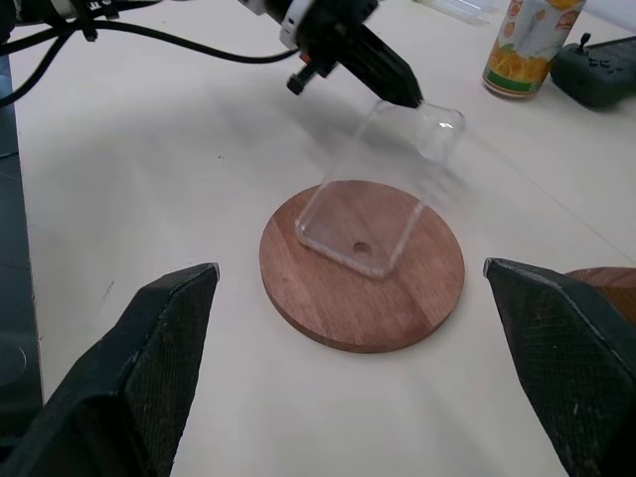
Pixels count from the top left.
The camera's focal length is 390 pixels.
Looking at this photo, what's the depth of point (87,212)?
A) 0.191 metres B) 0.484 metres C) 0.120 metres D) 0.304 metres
D) 0.304 metres
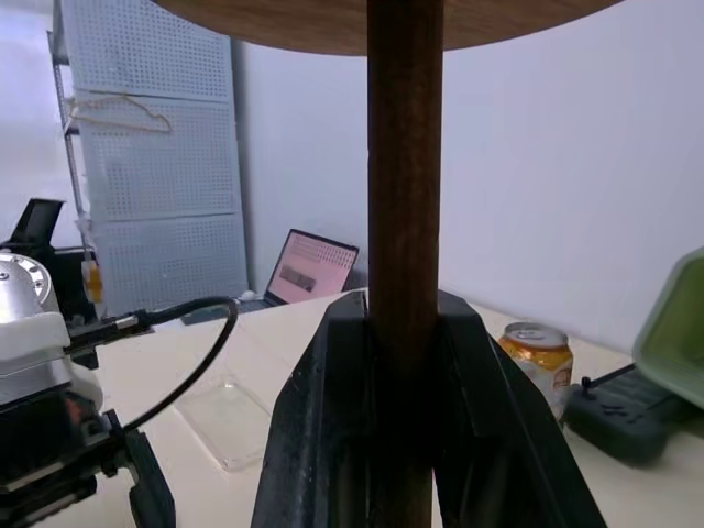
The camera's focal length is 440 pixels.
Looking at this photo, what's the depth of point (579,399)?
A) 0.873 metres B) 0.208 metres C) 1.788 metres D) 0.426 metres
D) 0.426 metres
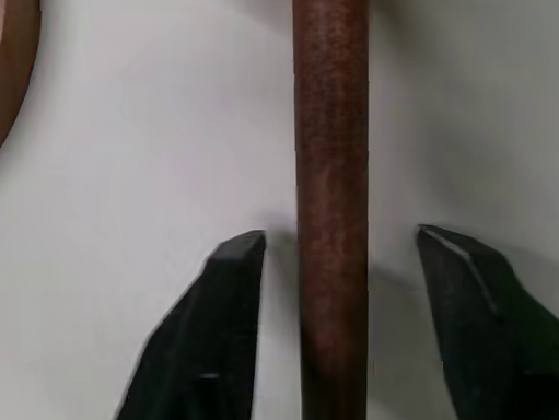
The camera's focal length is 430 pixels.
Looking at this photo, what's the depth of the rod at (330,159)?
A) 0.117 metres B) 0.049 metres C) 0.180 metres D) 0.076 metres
D) 0.076 metres
